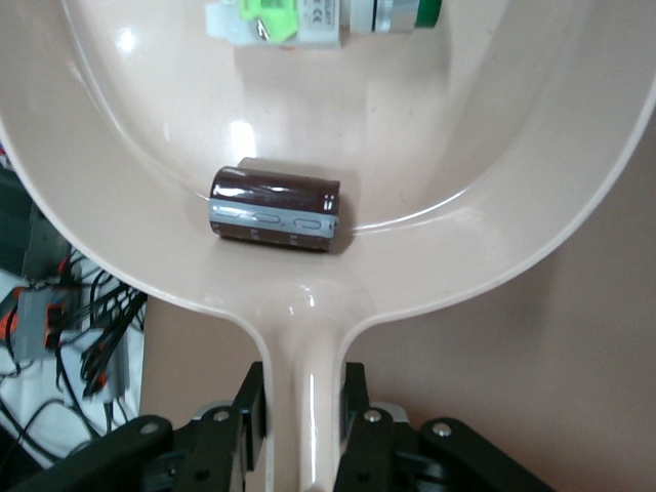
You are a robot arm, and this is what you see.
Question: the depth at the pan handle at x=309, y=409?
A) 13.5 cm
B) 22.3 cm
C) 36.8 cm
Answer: A

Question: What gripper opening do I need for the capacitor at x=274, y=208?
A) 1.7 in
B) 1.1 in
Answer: B

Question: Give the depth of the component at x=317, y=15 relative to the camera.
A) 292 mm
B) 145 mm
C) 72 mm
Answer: B

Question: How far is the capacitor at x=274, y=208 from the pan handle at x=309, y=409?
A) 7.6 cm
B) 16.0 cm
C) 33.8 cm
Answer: A

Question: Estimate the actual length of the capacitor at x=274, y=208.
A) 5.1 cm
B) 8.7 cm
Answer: A

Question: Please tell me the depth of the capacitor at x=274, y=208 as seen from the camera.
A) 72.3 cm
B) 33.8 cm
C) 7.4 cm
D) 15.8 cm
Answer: D

